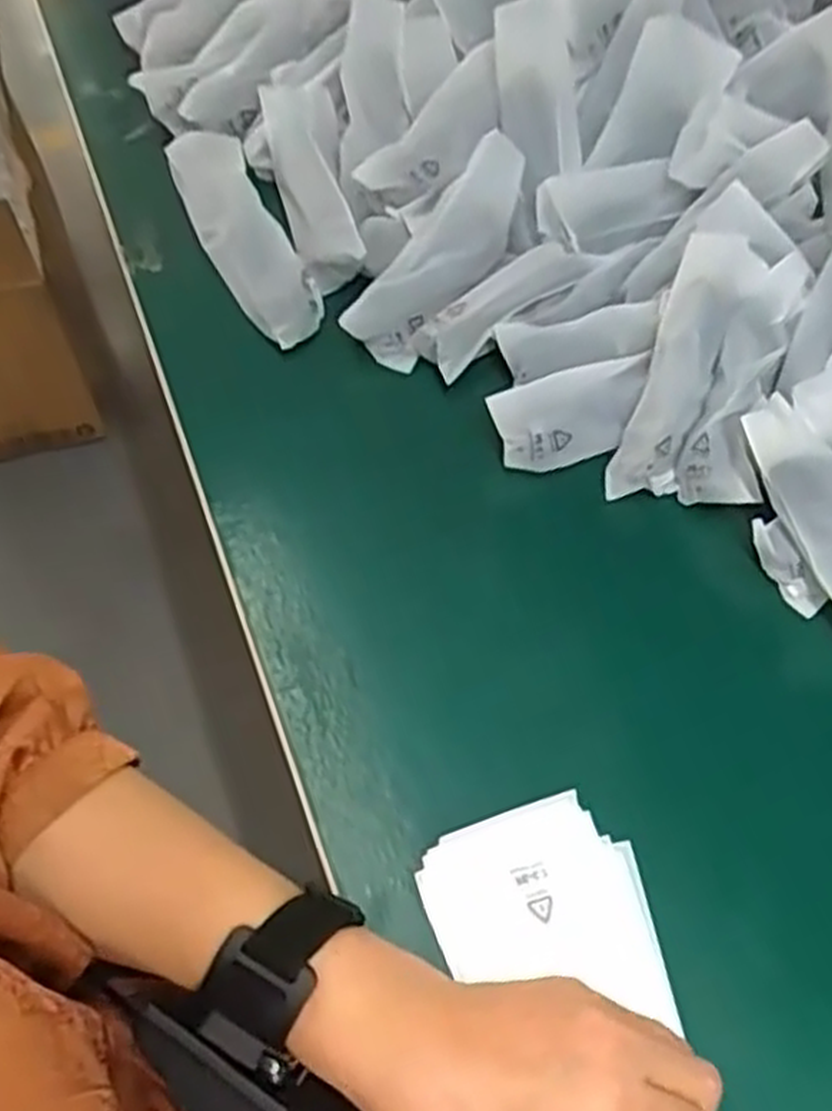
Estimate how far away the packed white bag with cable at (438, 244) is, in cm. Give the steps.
Edge pixels: (521, 153), (367, 347)
True span ~ 14.6 cm
Apparent span = sqrt((521 - 367)**2 + (347 - 153)**2) = 248 px
Focal length ~ 940 px
Depth = focal length * true span / apparent span = 940 * 14.6 / 248 = 55.3 cm
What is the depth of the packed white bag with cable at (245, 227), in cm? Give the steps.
Edge pixels: (187, 132), (299, 344)
True span ~ 14.4 cm
Apparent span = sqrt((299 - 187)**2 + (344 - 132)**2) = 240 px
Depth = focal length * true span / apparent span = 940 * 14.4 / 240 = 56.4 cm
